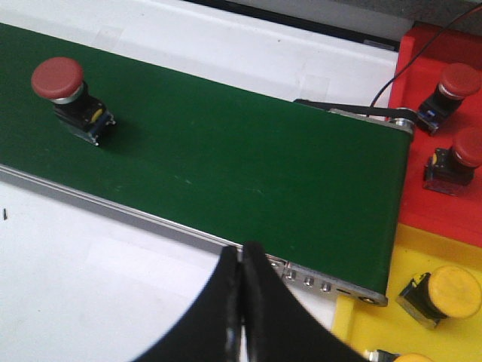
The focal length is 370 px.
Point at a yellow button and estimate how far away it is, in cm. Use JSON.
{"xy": [454, 289], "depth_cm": 27.7}
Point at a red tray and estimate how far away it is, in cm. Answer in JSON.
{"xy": [453, 216], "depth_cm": 37.2}
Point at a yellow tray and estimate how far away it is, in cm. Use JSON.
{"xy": [369, 328], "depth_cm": 33.2}
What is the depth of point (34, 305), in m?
0.35
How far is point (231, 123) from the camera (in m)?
0.35
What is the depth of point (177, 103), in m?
0.36
